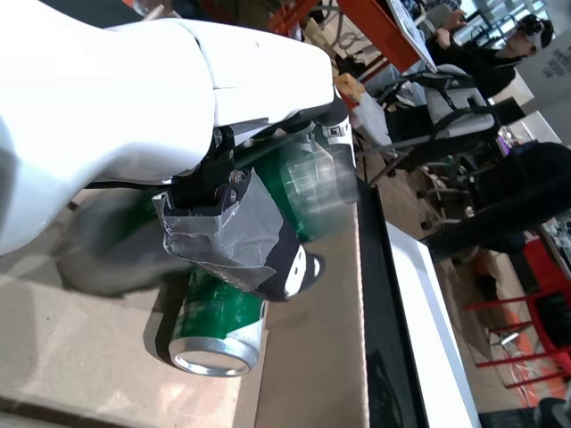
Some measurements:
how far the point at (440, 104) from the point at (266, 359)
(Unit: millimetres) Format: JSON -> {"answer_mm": 1674}
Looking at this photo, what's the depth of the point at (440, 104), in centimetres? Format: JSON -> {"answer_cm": 163.5}
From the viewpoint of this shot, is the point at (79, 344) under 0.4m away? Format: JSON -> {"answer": true}
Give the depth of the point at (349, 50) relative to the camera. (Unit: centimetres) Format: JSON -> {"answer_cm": 147.3}
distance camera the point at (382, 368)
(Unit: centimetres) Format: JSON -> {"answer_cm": 35.9}
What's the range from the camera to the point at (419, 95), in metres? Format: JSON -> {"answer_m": 1.883}
